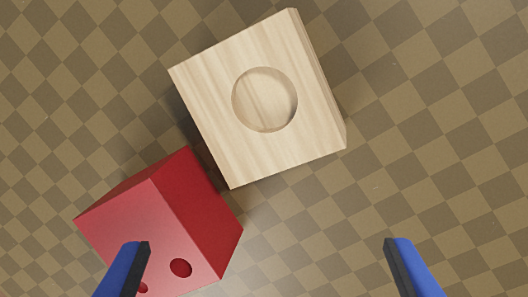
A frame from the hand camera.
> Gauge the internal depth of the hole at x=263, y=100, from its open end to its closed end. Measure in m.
roughly 0.010 metres
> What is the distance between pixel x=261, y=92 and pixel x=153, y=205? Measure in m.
roughly 0.102 metres
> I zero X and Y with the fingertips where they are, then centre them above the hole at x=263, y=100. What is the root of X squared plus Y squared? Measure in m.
roughly 0.029 metres
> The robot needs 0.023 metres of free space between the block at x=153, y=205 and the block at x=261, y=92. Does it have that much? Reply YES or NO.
YES
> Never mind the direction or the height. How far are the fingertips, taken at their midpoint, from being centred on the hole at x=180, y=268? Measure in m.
roughly 0.131 metres
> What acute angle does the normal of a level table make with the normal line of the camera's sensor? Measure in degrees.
roughly 24°
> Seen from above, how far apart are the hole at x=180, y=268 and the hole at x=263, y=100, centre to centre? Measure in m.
roughly 0.130 metres
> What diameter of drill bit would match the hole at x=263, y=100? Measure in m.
roughly 0.041 metres
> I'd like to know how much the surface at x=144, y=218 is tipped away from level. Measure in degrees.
roughly 0°
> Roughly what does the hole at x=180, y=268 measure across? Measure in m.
roughly 0.017 metres
